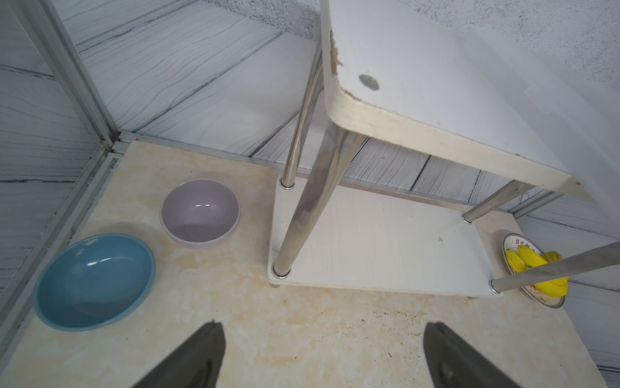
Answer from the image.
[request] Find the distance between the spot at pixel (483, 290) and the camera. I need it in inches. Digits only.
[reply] 17.4
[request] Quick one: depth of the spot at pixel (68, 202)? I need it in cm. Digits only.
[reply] 37.1
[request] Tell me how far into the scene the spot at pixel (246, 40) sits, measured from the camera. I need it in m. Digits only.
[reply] 0.337
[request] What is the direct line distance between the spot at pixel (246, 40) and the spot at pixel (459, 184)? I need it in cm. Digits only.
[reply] 64.7
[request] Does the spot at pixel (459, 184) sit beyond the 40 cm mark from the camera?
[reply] yep
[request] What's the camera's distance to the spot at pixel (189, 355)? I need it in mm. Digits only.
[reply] 74
